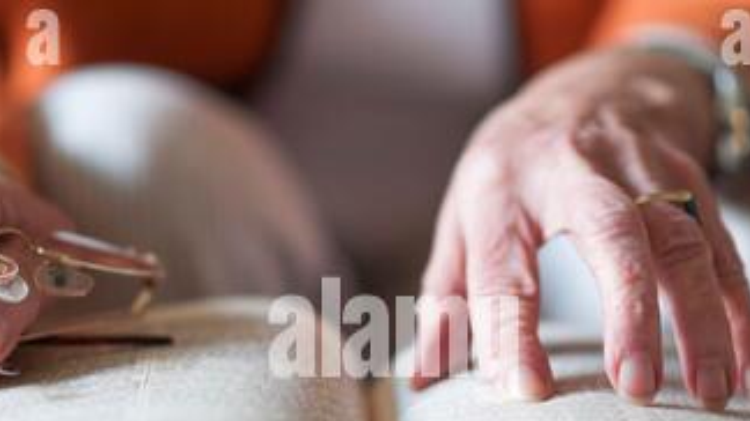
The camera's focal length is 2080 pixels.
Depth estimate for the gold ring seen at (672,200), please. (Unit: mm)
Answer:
Roughly 700 mm from the viewpoint.
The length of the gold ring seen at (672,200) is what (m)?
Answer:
I'd say 0.019 m.
